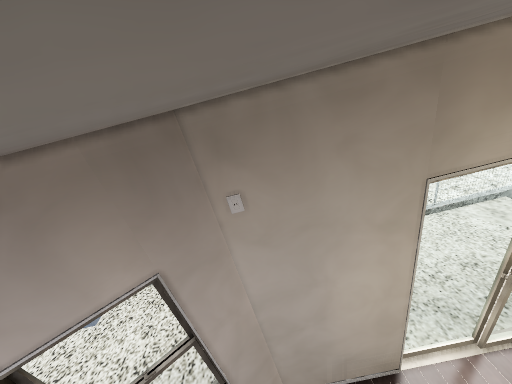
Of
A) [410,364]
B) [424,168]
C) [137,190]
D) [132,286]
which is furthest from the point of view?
[410,364]

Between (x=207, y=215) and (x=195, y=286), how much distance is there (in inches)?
15.47

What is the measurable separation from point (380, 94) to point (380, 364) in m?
2.30

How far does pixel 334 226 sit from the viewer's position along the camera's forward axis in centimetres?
112.0

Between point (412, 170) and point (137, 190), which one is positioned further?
point (412, 170)

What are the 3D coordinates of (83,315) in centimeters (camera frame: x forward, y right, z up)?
(79.4, -67.8, -48.5)

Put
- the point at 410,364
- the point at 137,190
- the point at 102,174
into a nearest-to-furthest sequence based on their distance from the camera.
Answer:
the point at 102,174, the point at 137,190, the point at 410,364

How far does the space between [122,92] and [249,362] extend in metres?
1.93

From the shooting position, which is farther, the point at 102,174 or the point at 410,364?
the point at 410,364

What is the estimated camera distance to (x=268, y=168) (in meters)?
0.94

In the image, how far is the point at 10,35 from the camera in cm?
2.0

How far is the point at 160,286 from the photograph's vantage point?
1054 mm

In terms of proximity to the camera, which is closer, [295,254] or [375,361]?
[295,254]

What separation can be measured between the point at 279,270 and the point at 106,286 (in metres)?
0.86

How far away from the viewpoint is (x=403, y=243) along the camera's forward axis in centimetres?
121.1

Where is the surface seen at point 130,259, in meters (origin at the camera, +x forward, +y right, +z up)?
(0.847, -0.526, -0.283)

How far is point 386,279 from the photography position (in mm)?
1342

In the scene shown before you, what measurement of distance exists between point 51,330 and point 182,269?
0.48 meters

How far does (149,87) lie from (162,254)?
98.4cm

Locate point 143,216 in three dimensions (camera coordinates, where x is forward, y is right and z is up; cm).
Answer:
(83.8, -46.7, -10.2)

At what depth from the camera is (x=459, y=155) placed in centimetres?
98.4

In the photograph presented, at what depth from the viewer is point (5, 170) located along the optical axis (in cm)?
59.0

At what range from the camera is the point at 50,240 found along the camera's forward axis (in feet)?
2.25
